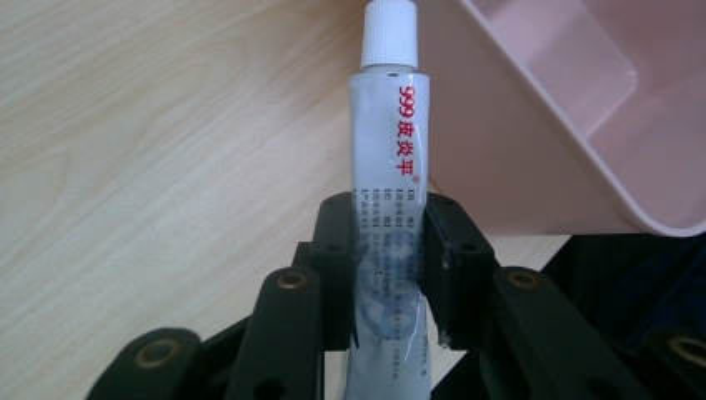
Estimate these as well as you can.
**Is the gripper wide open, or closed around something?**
The gripper is closed around a white tube.

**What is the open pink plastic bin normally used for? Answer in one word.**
Storage

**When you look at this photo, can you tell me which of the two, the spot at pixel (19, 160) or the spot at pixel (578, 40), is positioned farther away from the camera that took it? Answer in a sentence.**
Checking the spot at pixel (19, 160) against the spot at pixel (578, 40), the farther from the camera turns out to be the spot at pixel (578, 40).

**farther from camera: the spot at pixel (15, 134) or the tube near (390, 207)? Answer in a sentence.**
Of the two, the spot at pixel (15, 134) and the tube near (390, 207), the farther is the spot at pixel (15, 134).

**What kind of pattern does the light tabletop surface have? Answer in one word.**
Woodgrain

